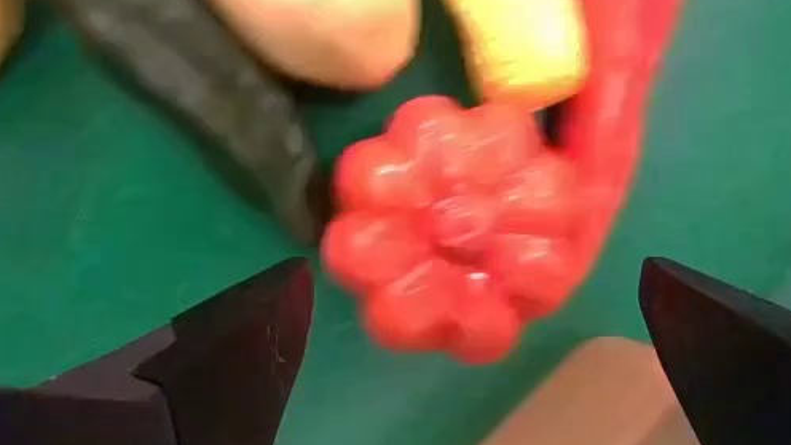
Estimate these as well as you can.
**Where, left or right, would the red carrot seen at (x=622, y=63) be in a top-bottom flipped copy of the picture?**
Right

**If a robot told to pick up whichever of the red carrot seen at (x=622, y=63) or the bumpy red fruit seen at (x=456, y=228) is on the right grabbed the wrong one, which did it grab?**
The bumpy red fruit

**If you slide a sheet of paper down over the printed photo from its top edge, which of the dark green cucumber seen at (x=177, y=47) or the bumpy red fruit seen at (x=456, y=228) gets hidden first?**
The dark green cucumber

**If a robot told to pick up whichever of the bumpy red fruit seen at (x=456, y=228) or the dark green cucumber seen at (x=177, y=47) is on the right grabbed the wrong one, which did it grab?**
The dark green cucumber

